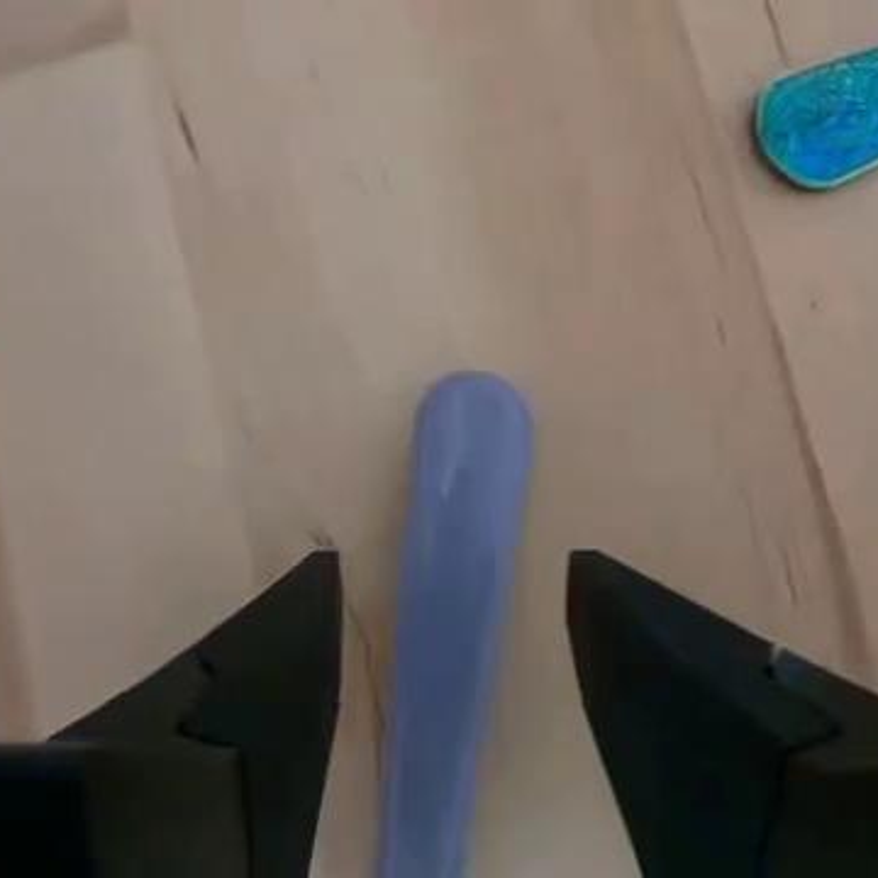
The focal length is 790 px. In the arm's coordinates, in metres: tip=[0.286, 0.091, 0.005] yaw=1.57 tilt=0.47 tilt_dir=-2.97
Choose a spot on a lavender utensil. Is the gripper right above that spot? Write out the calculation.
Lavender utensil: pixel (467, 528)
Going straight down, the gripper lands at: (468, 570)
Error right in the picture: about 0.000 m
Error up in the picture: about 0.006 m
Picture right, in the arm's axes = (cos(yaw), sin(yaw)) = (cos(1.57), sin(1.57)) = (0.001, 1.000)
Picture up, in the arm's axes = (-sin(yaw), cos(yaw)) = (-1.000, 0.001)
Move = error right * picture right + error up * picture up = 0.000 * (0.001, 1.000) + 0.006 * (-1.000, 0.001) = (-0.006, 0.000) m
Target = tip + move = (0.286, 0.091) + (-0.006, 0.000) = (0.280, 0.091) m
Distance to move = sqrt((-0.006)^2 + 0.000^2) = 0.006 m
Lined up (within 0.02 m)? 0.006 < 0.02, so yes
